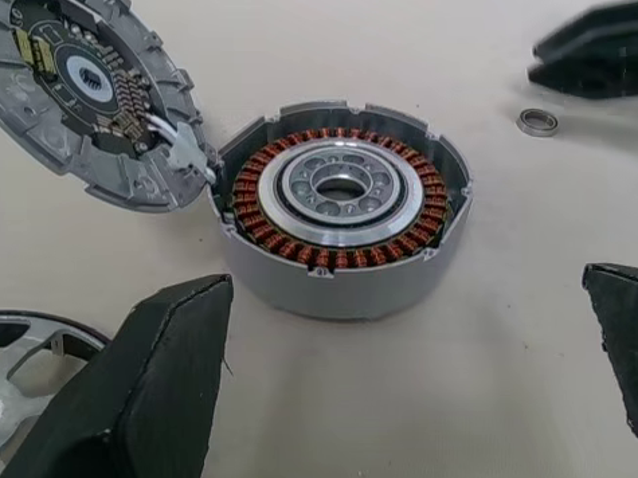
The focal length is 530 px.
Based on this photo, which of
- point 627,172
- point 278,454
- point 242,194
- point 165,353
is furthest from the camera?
point 627,172

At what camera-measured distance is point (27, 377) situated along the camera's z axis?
0.141 m

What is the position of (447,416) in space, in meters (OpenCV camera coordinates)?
(0.036, 0.050, 0.147)

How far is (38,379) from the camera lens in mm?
142

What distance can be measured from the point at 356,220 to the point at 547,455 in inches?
3.38

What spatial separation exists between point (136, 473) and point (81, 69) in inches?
4.87

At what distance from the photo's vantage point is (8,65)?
12.0cm

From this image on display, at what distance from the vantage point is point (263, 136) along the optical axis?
7.87 inches

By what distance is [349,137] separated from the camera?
19.9 centimetres

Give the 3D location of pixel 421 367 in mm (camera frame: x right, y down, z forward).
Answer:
(31, 38, 158)

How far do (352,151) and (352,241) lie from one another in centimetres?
4.5

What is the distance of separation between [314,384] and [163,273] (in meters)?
0.063

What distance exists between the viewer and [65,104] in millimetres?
137

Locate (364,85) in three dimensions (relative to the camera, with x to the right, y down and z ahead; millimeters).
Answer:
(22, -74, 254)

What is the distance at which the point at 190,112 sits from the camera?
0.588ft

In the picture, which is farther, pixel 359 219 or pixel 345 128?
pixel 345 128

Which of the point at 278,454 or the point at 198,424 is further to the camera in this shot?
the point at 278,454

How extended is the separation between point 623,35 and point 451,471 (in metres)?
0.179

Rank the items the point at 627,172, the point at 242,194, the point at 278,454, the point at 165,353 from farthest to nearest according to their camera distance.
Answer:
the point at 627,172
the point at 242,194
the point at 278,454
the point at 165,353

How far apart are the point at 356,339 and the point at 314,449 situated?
0.036 metres

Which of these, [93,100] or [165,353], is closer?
[165,353]

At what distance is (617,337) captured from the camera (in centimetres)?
9.1

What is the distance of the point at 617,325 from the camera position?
3.56 inches
